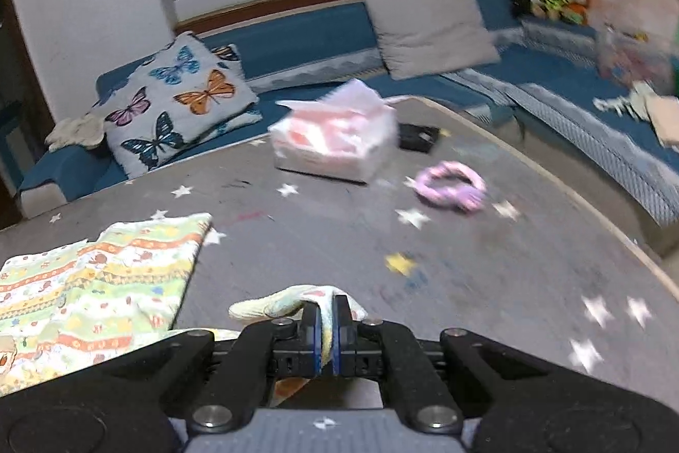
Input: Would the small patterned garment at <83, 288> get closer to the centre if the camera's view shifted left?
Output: Yes.
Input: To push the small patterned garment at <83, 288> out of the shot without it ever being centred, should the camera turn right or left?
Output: Right.
